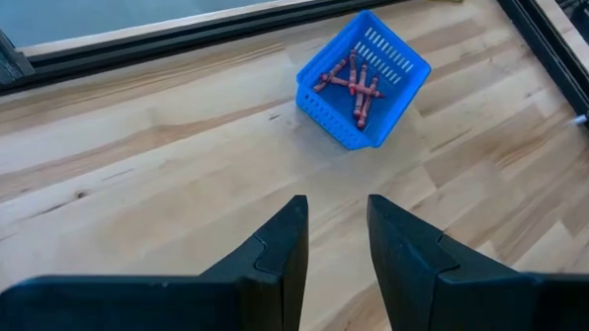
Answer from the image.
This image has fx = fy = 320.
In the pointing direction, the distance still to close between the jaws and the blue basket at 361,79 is 33.3 cm.
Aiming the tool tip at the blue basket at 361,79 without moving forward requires 5.4 cm right and 0.6 cm up.
